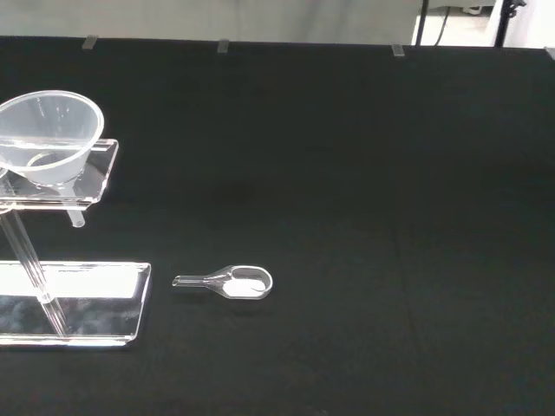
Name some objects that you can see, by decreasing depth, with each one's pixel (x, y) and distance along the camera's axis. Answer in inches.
- clear plastic scoop: [242, 282]; 22.6 in
- clear acrylic stand: [90, 304]; 21.8 in
- clear plastic funnel: [48, 138]; 17.7 in

